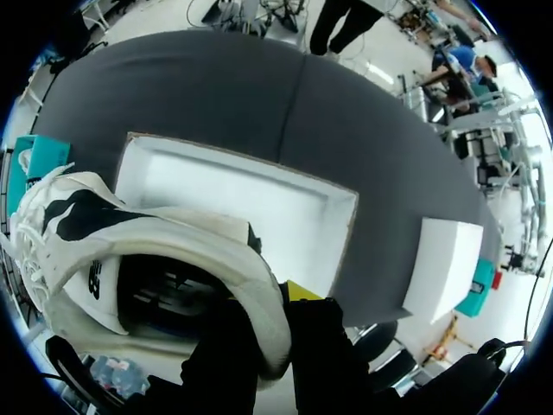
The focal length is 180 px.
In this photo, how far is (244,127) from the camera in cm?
32.2

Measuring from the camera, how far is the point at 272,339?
0.219 feet

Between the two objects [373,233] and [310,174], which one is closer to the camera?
[310,174]

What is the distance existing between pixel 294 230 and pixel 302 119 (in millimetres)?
230

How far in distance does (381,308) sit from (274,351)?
0.530 metres

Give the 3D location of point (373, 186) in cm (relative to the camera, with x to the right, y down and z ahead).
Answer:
(22.7, -6.3, 38.7)

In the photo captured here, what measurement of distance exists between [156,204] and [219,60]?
1.141ft

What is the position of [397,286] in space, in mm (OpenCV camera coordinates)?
(366, 225, 435)

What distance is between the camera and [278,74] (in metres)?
0.325

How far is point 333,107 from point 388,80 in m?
1.763

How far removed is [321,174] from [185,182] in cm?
26.9

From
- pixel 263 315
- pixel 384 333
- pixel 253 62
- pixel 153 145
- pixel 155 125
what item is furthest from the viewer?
pixel 384 333

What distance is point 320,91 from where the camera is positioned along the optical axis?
34.6 cm

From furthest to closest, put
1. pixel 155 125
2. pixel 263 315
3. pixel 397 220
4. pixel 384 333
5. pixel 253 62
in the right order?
pixel 384 333, pixel 397 220, pixel 253 62, pixel 155 125, pixel 263 315

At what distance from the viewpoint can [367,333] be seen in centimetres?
68.3

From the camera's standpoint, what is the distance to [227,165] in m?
0.315

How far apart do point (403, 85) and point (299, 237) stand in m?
2.177

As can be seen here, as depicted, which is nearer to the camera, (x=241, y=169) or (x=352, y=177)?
(x=241, y=169)

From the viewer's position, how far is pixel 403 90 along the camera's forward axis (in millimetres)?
1269

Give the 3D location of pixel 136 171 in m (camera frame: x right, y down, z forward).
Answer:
(-0.251, -0.074, 0.248)

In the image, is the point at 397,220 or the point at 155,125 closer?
the point at 155,125

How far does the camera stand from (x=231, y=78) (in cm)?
30.5

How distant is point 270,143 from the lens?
33.4 centimetres
